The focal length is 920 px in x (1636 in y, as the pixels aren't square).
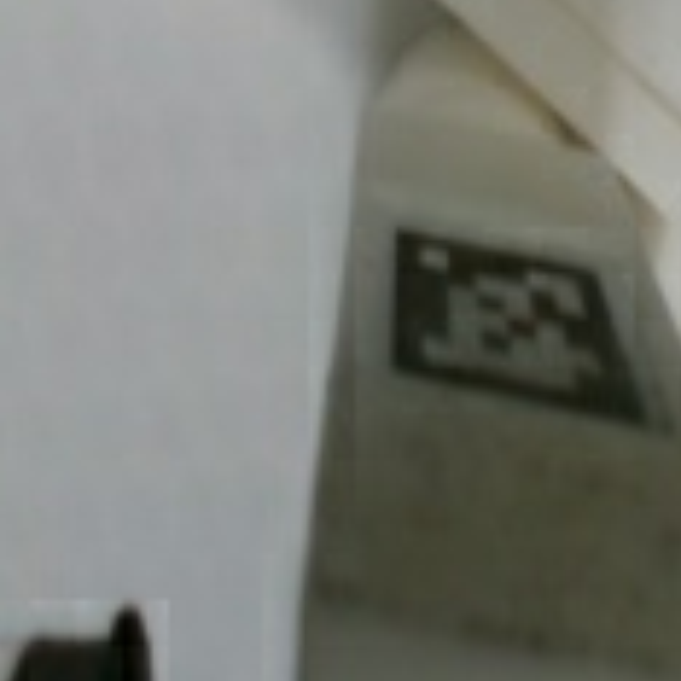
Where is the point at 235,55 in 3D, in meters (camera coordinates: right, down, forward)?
(-0.016, -0.024, 0.142)

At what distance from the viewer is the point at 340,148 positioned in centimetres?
14.3

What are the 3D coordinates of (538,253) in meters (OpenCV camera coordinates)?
(0.020, -0.005, 0.092)

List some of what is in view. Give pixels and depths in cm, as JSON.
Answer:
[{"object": "panel", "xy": [90, 160], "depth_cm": 14.7}, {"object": "leg", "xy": [526, 323], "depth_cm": 8.1}]

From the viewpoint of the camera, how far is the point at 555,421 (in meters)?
0.070

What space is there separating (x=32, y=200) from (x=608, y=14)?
0.090 metres

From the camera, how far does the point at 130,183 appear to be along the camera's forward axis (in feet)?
0.484

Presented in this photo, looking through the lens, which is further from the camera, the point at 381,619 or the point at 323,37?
the point at 323,37

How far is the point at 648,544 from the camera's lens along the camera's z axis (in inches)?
2.38

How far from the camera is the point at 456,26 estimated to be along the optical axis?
134mm

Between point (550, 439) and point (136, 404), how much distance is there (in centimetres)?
10.0

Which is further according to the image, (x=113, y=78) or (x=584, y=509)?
(x=113, y=78)

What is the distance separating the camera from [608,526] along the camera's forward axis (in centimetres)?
6.1

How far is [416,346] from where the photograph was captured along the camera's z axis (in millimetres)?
75

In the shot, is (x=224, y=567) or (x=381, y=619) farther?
(x=224, y=567)

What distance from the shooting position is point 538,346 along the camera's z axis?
0.255 feet

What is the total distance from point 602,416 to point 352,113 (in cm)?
7.7

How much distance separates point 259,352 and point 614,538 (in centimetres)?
9.7
